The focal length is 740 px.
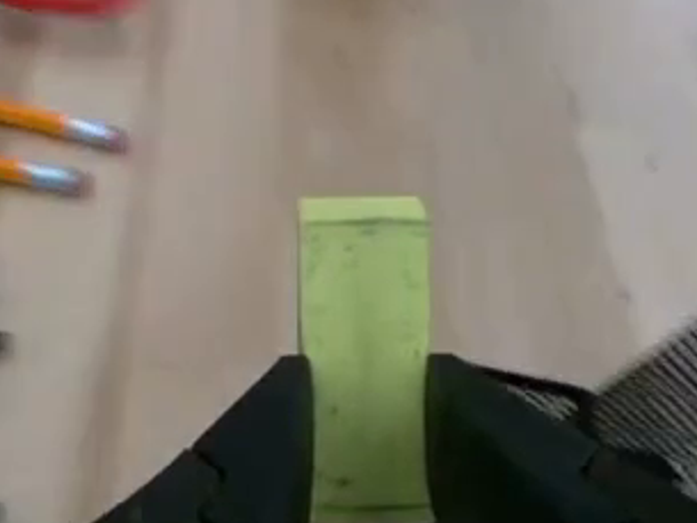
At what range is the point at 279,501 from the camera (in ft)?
0.221

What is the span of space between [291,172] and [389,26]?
10.8 centimetres

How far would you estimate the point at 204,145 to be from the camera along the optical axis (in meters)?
0.267

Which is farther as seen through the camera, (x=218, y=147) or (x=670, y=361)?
(x=218, y=147)

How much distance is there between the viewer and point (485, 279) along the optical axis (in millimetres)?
278

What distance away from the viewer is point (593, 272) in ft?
0.978

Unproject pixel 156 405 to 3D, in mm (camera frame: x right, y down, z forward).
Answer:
(-56, 41, 210)

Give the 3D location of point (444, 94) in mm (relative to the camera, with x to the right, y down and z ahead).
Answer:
(41, -73, 327)

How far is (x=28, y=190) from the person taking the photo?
0.233 meters

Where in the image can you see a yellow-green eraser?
[364,352]

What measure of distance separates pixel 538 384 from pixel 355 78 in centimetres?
15.6

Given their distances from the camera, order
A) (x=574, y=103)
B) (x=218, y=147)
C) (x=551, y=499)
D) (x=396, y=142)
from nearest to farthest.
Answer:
(x=551, y=499) → (x=218, y=147) → (x=396, y=142) → (x=574, y=103)

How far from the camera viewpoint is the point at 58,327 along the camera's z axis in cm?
21.1

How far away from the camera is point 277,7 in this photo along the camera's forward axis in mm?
322

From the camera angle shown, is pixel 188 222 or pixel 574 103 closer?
pixel 188 222

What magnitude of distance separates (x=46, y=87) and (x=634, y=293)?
0.236m

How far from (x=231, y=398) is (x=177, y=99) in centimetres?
12.0

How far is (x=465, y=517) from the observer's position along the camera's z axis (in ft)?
0.276
